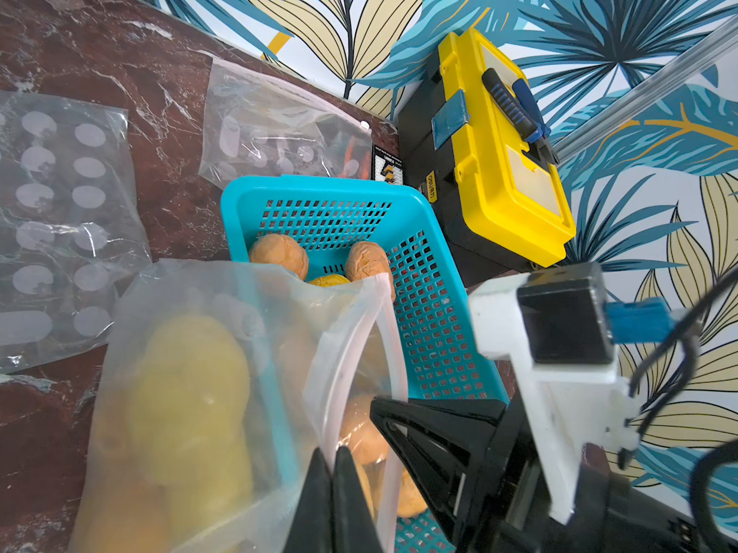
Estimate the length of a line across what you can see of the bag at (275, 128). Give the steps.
Real size ~ 25.3 cm
Edge pixels: (203, 122), (370, 136)
Size in the image = sqrt((370 - 203)**2 + (136 - 122)**2) = 168 px
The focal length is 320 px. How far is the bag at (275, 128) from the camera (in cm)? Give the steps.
Depth = focal length * real size / size in the image = 320 * 25.3 / 168 = 48.2 cm
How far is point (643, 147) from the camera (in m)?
0.636
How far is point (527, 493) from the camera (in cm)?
13.6
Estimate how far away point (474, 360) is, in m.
0.367
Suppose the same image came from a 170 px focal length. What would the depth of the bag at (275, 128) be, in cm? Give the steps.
Depth = focal length * real size / size in the image = 170 * 25.3 / 168 = 25.6 cm
